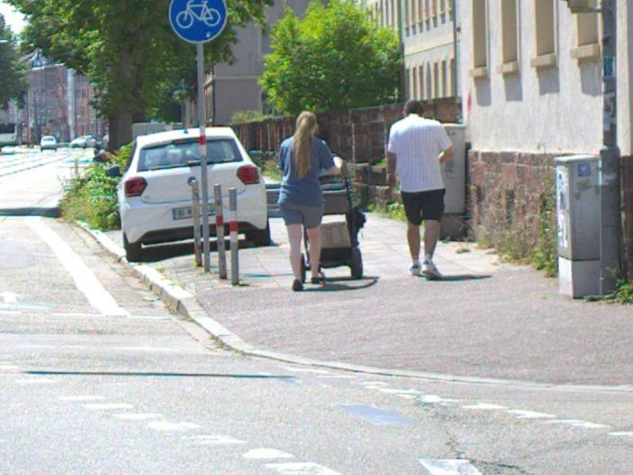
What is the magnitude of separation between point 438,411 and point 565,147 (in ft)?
39.4

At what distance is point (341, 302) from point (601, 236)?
3.51m

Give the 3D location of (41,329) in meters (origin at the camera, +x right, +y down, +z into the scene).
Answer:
(-2.15, 0.71, 24.12)

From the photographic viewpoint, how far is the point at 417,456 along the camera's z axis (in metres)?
14.3

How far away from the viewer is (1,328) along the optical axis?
24.1 m

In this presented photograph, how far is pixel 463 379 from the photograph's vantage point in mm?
19832

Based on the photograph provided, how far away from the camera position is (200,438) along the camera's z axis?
15.2 metres

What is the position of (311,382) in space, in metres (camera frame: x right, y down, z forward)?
(-0.03, 0.90, 19.30)

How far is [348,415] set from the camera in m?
16.4

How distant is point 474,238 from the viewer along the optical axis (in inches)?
1360

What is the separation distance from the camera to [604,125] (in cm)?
2616

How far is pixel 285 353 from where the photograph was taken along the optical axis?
2222 centimetres

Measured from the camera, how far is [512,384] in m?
19.7

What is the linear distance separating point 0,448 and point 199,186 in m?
21.0

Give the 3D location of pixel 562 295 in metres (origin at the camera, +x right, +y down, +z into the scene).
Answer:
(1.97, 0.46, 25.06)
